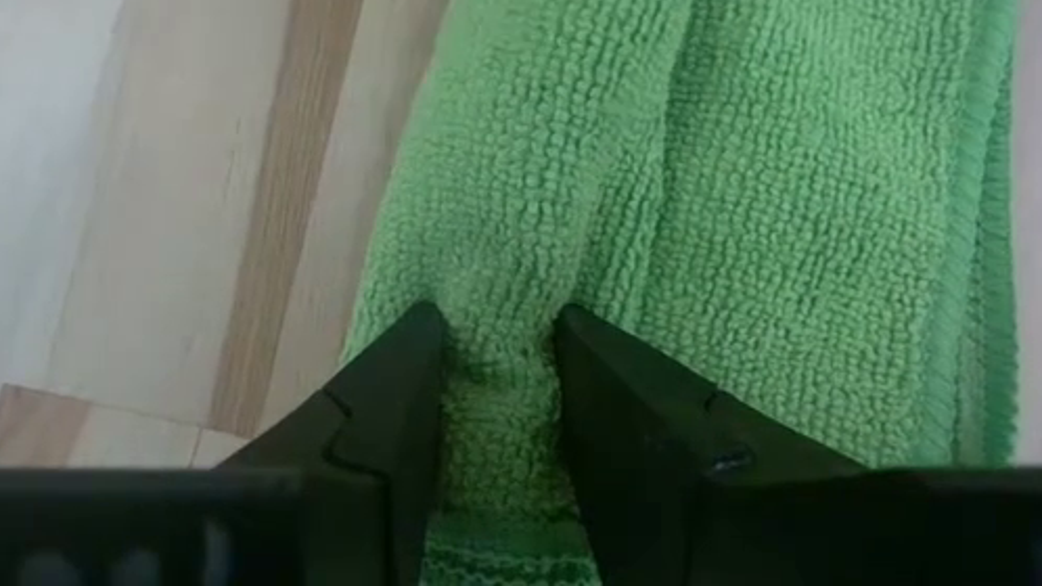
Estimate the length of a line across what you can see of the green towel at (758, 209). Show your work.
Real span ≈ 12.3 cm
Edges: (379, 209), (1009, 209)
Span in the image = 1009 − 379 = 630 px
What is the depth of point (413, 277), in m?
0.119
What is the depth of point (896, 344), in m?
0.122
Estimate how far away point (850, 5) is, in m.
0.134
